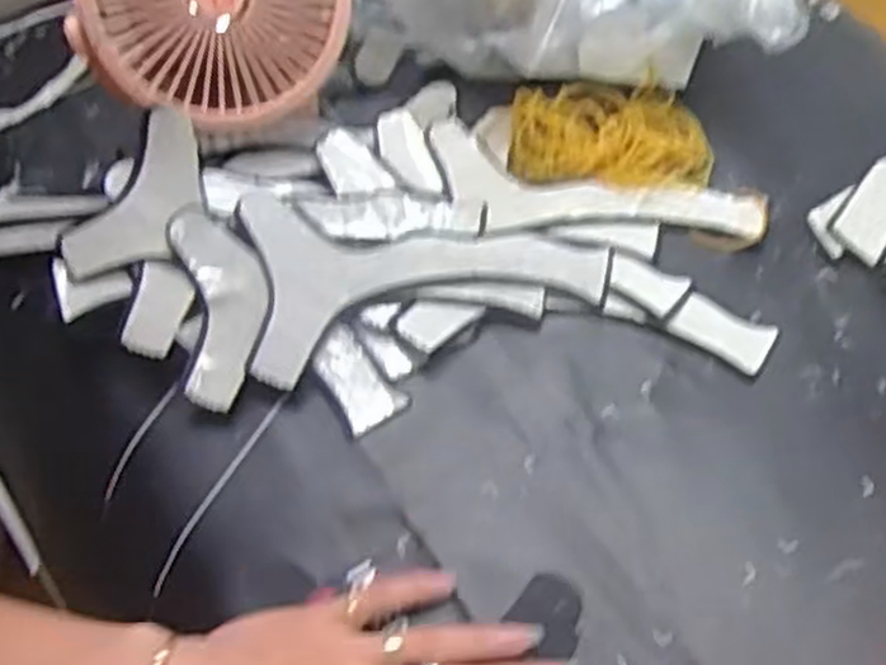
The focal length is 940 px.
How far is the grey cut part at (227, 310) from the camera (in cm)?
46.1
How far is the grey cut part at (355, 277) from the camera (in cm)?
47.5
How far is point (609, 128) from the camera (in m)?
0.525
